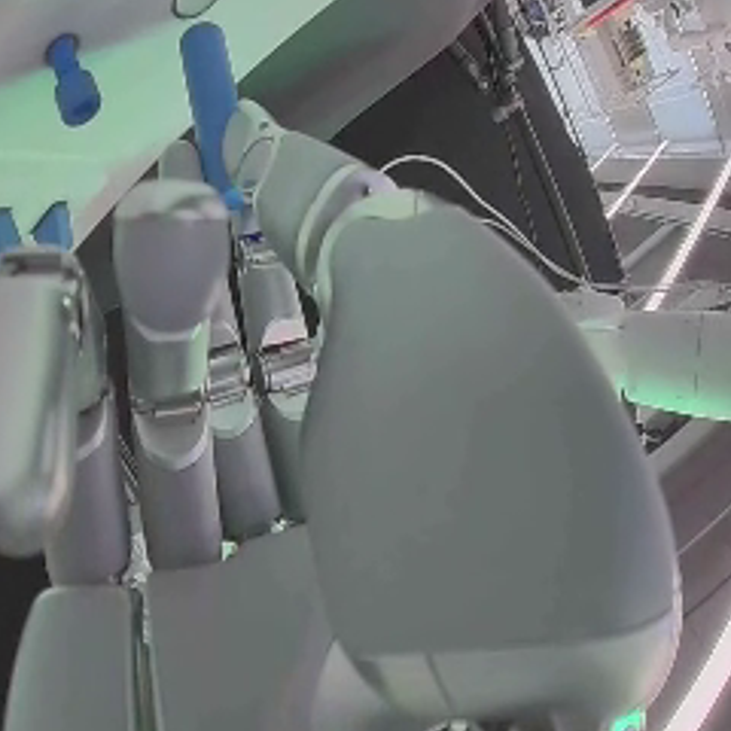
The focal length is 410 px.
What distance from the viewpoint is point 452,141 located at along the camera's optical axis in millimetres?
624

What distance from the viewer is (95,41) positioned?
9.8cm

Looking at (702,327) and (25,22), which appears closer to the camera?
(25,22)

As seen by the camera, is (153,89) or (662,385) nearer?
(153,89)

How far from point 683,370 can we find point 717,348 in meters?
0.040

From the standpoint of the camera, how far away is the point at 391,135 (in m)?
0.627

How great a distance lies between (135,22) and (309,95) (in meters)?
0.259

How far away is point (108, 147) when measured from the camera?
164mm

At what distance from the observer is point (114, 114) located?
0.471 feet

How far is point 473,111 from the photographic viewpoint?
61.4 cm

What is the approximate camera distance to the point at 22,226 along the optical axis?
0.154 metres

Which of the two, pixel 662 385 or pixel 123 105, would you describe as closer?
pixel 123 105

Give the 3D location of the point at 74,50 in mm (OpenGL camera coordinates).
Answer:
(-89, 72, -89)

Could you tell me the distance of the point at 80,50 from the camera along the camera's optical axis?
0.314 feet

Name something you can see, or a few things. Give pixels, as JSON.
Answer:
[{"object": "blue peg", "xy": [211, 111]}]

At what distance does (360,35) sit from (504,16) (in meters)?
0.390

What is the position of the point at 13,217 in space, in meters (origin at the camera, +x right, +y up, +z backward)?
(-0.159, 0.046, -0.140)

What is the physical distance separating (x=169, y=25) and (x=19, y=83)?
0.058 meters
